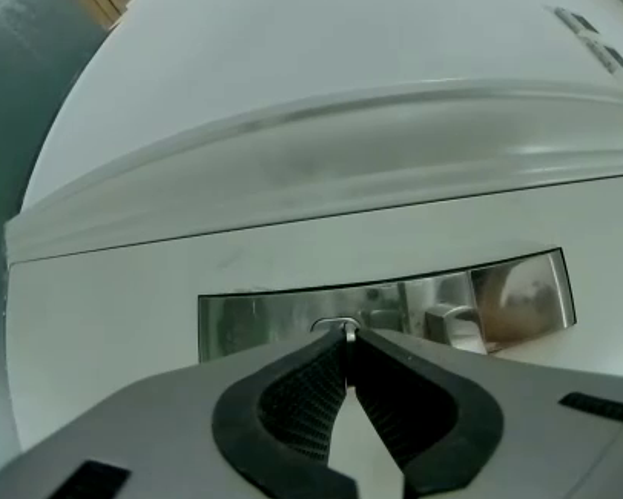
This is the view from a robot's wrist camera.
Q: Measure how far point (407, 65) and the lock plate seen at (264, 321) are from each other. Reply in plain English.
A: ~0.299 meters
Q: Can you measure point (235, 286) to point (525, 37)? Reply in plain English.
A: Roughly 0.499 meters in a straight line.
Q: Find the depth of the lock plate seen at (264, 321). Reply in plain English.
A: It's 0.184 meters away.
